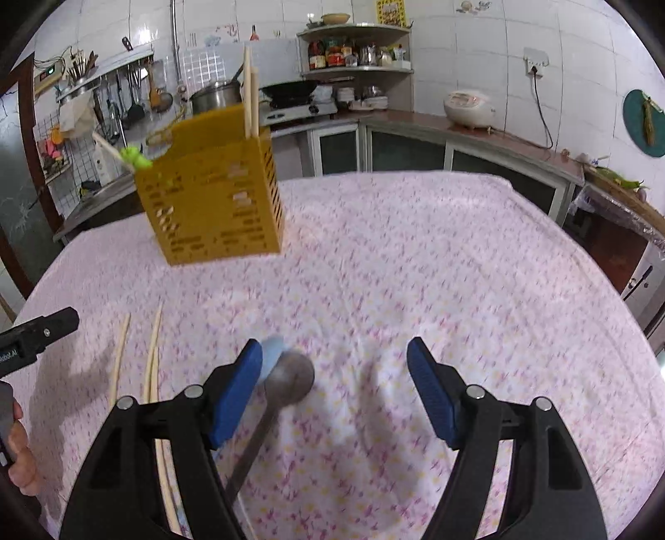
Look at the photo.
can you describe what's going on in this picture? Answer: it's a kitchen seen from a gripper camera, with two dark jaws with blue pads reaching over a table covered in a pale floral cloth. a yellow slotted basket, some chopsticks and a couple of spoons are on the table. behind it there's a counter along a white tiled wall, with cookware, shelves and hanging utensils.
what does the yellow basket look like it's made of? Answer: it looks like it's made of plastic.
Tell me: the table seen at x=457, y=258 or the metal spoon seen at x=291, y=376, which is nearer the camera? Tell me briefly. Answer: The metal spoon is closer.
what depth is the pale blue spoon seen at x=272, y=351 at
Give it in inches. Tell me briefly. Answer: That's 7.0 in.
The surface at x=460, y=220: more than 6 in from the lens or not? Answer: yep
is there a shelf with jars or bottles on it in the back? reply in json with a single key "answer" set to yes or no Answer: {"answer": "yes"}
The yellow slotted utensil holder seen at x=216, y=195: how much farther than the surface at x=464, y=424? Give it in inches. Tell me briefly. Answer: Estimated 6.6 in.
